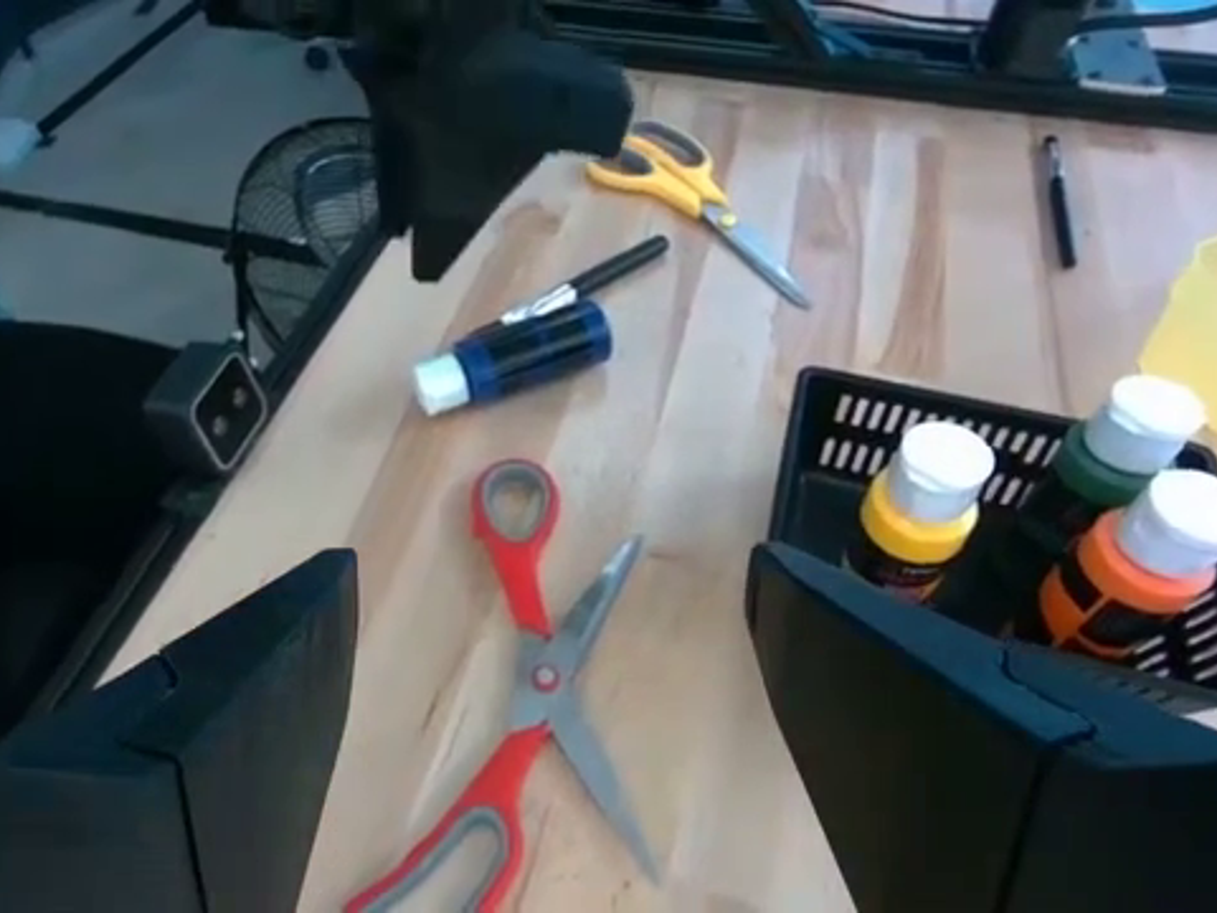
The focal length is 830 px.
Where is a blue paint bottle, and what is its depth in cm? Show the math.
Location: (513, 356)
Edges: (417, 389), (606, 323)
Span in pixels = √((606 - 417)² + (389 - 323)²) = 200 px
Physical span ≈ 9.8 cm
Distance = focal length × physical span / span in pixels = 830 × 9.8 / 200 = 40.7 cm
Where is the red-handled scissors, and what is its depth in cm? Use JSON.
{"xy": [513, 531], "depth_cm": 36.5}
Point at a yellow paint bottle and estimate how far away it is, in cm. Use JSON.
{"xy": [919, 508], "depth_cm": 26.0}
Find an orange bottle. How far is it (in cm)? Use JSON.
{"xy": [1134, 574], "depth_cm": 25.3}
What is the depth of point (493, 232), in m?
0.504
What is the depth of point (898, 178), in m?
0.520
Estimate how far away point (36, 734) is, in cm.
6.2
